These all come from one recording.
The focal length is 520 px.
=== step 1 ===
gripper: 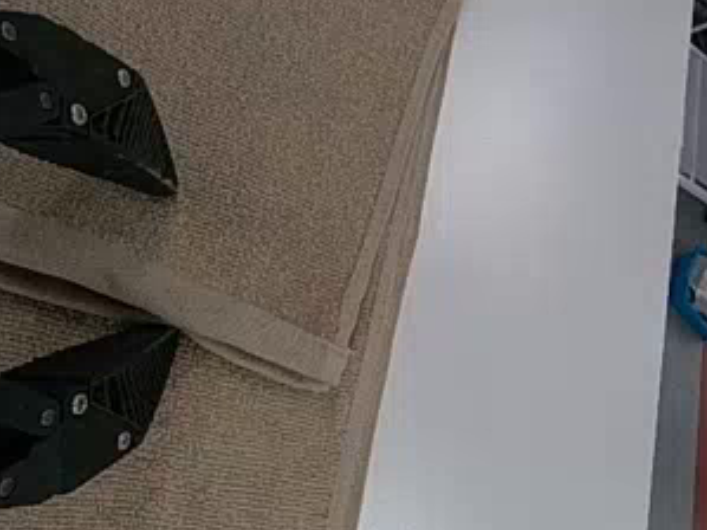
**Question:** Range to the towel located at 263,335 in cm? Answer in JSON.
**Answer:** {"answer_cm": 20.0}

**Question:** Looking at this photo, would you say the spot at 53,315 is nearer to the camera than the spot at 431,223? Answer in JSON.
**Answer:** {"answer": true}

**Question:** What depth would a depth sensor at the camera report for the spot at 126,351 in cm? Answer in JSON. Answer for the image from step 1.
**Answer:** {"answer_cm": 16.2}

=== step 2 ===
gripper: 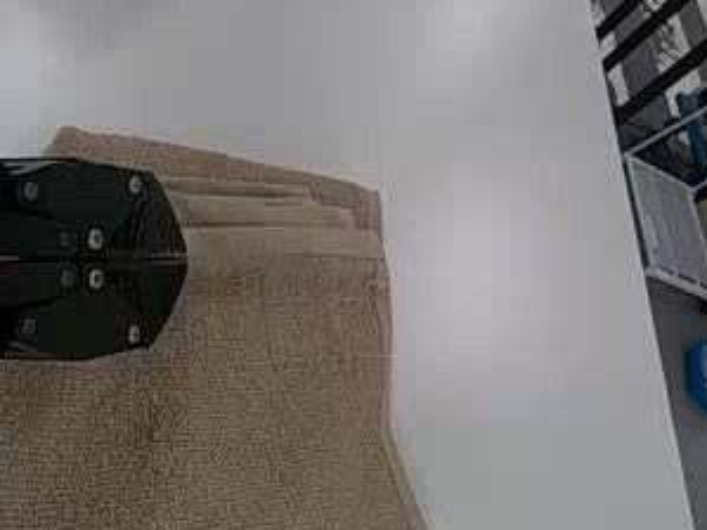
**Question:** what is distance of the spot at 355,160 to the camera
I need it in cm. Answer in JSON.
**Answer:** {"answer_cm": 34.6}

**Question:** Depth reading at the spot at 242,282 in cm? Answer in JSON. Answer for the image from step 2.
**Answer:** {"answer_cm": 25.4}

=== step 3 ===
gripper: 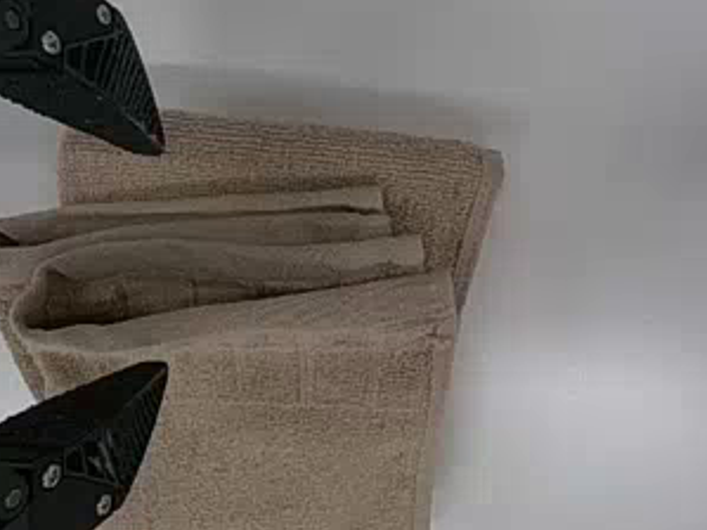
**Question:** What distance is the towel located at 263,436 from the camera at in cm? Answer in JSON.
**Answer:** {"answer_cm": 24.1}

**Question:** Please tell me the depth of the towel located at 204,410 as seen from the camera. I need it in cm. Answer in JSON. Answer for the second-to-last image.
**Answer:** {"answer_cm": 22.7}

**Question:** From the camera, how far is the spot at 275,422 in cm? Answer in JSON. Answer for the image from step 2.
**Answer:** {"answer_cm": 23.8}

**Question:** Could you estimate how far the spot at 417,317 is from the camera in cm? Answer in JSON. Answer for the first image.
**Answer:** {"answer_cm": 25.9}

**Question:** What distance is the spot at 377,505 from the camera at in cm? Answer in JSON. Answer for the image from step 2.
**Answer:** {"answer_cm": 24.7}

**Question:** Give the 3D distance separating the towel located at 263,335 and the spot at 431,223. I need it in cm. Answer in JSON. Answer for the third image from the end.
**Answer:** {"answer_cm": 11.4}

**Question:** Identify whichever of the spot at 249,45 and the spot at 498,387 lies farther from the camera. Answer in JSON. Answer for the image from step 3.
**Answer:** {"answer": "spot at 498,387"}

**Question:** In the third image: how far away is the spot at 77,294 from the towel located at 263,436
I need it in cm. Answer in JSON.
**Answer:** {"answer_cm": 10.3}

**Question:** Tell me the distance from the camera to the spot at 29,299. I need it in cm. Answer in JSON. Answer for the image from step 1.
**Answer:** {"answer_cm": 17.8}

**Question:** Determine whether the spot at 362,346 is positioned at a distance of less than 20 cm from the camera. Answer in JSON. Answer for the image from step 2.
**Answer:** {"answer": false}

